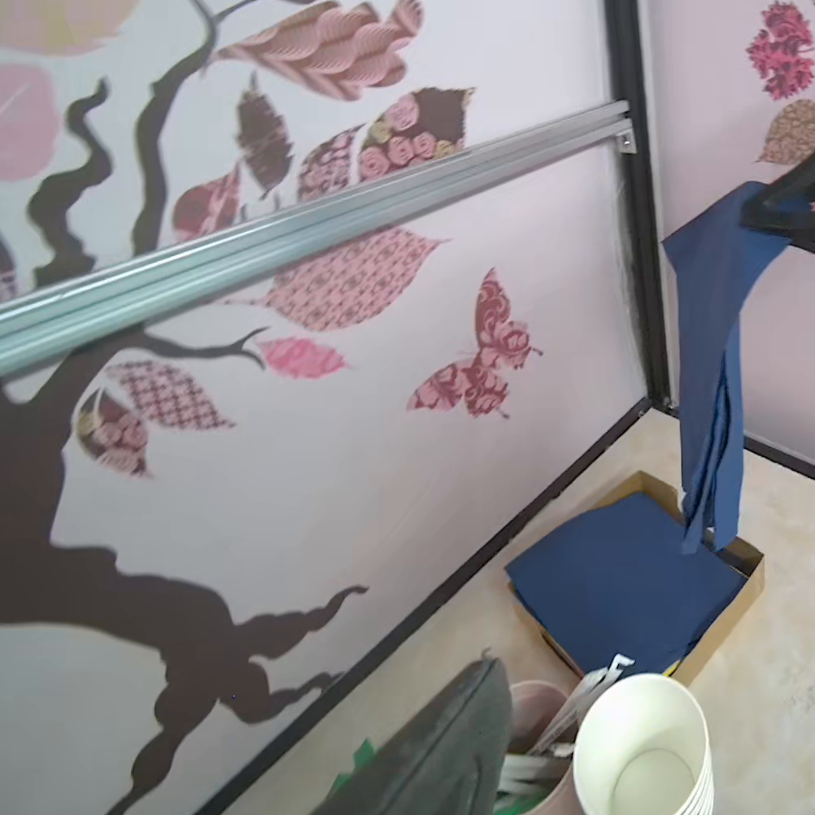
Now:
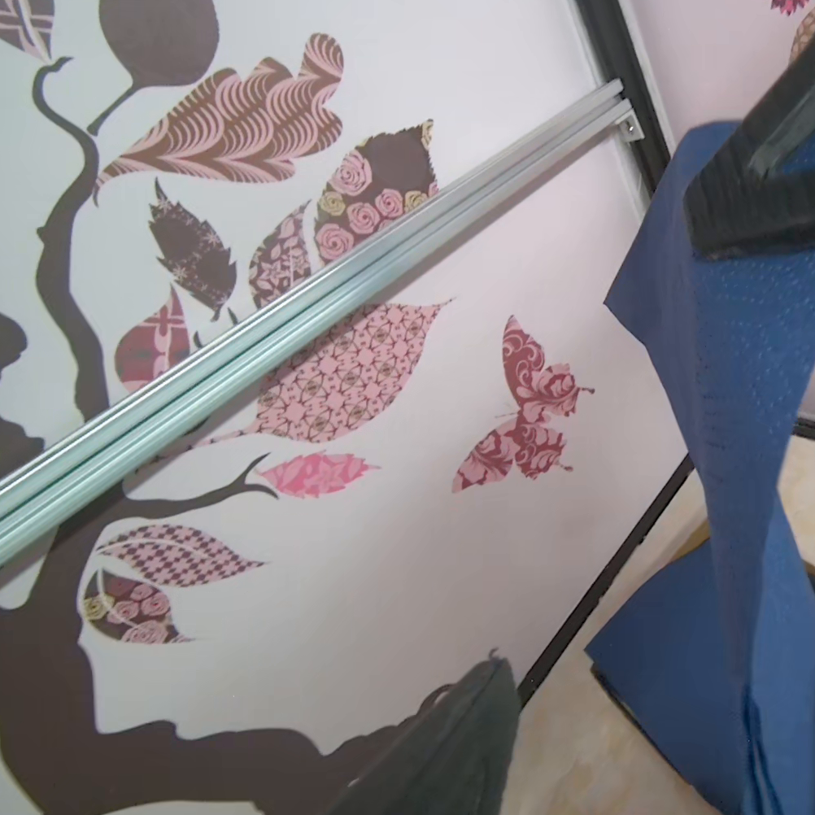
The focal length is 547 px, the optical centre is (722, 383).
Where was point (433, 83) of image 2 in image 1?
[484, 58]
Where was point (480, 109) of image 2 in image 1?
[514, 91]
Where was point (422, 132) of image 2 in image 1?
[464, 96]
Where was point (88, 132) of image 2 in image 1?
[215, 19]
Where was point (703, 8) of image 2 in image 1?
[707, 69]
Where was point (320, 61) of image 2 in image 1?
[404, 17]
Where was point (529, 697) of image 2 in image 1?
[431, 615]
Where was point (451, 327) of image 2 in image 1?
[443, 262]
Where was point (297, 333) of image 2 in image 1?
[326, 233]
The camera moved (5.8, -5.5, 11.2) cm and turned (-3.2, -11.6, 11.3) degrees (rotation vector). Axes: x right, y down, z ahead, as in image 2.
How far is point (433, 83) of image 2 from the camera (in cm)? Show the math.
Same point in image 1: (484, 58)
Lens distortion: small, but non-square pixels can throw off triangulation
Depth ≈ 44.9 cm
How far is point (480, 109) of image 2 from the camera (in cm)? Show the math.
Same point in image 1: (514, 91)
Lens distortion: small, but non-square pixels can throw off triangulation
Depth ≈ 48.2 cm
